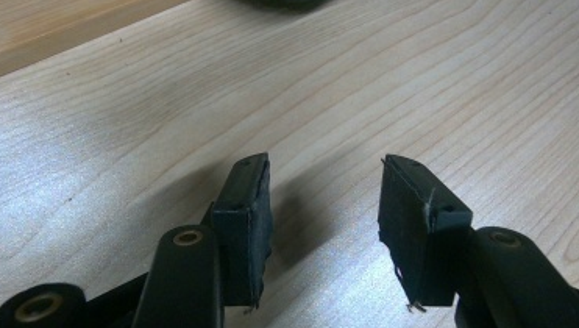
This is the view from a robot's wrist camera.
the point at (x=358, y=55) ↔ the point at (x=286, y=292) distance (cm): 10.1
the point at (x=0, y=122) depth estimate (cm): 11.2
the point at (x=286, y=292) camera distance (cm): 11.6
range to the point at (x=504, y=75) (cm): 16.1
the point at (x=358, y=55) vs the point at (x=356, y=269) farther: point at (x=358, y=55)
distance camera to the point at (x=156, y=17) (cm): 13.2
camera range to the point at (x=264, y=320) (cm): 11.3
